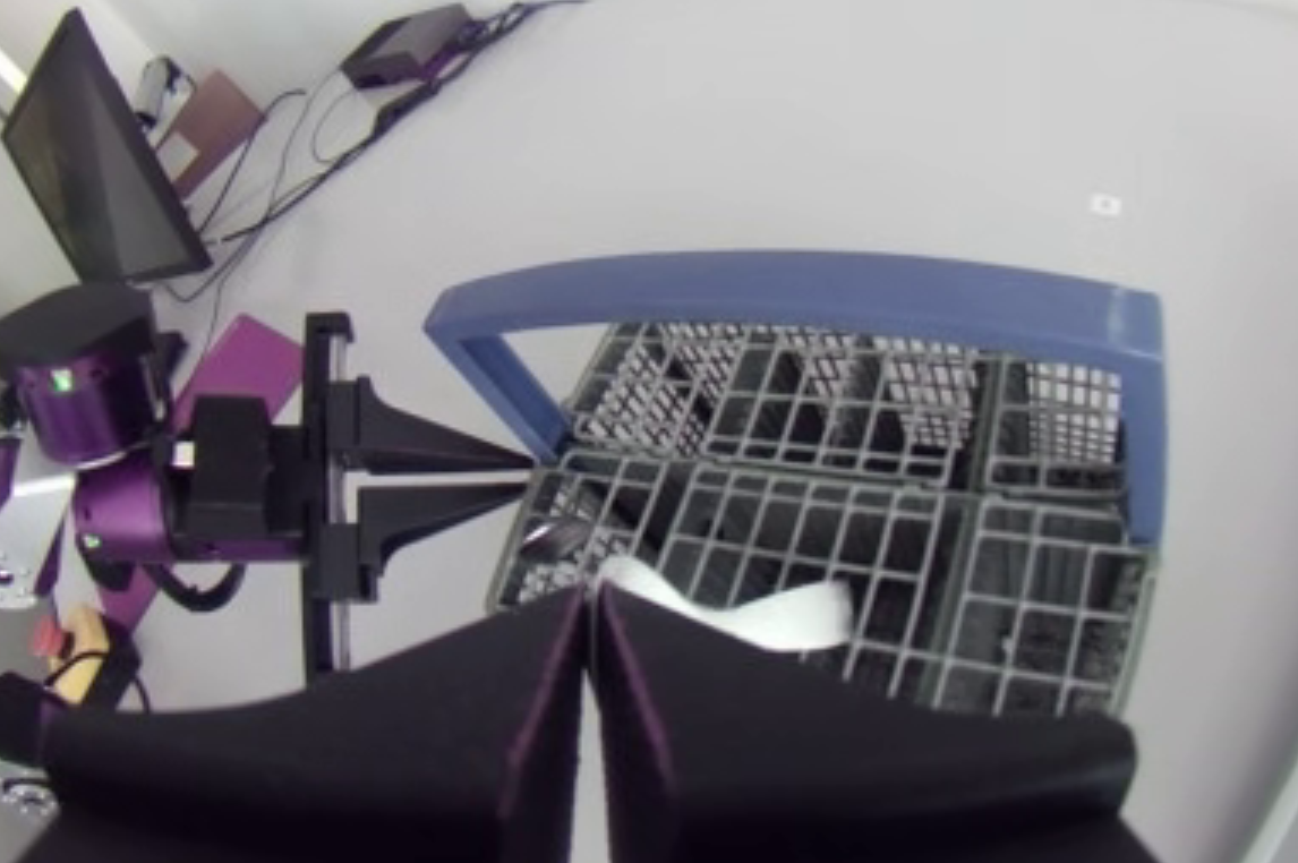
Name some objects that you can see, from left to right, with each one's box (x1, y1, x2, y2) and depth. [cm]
- black computer monitor: [0, 10, 211, 282], 83.3 cm
- gray dishwasher cutlery basket: [428, 251, 1165, 714], 21.6 cm
- metal spoon: [516, 516, 595, 564], 28.4 cm

